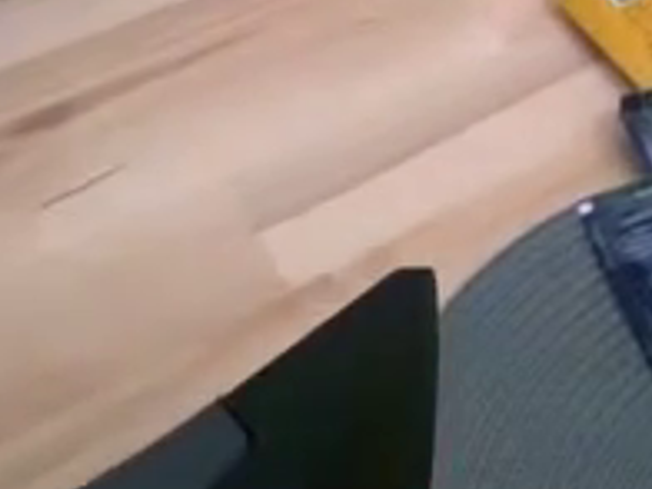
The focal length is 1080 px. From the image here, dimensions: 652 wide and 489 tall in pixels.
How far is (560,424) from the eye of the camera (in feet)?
1.127

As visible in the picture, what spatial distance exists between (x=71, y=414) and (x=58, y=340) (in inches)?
0.88

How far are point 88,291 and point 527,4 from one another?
0.199 metres

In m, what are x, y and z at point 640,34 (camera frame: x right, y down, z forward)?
(0.125, -0.083, 0.410)

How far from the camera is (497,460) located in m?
0.336

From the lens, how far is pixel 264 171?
0.369 m

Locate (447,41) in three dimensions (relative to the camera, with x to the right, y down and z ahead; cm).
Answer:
(4.7, -7.7, 40.4)

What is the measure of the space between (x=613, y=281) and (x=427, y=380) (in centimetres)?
28.3

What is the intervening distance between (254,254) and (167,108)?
0.060 metres

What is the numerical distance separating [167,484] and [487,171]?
1.062 ft

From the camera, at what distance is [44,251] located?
13.66 inches

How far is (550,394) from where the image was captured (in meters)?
0.347

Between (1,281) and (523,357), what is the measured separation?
0.161 meters

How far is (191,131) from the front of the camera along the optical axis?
0.371 meters

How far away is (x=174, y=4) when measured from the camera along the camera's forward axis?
1.287ft

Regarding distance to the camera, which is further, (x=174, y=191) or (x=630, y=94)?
(x=630, y=94)

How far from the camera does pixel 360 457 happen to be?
77 mm

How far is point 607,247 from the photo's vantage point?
36.8cm

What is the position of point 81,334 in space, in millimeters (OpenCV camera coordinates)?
(-69, 25, 337)
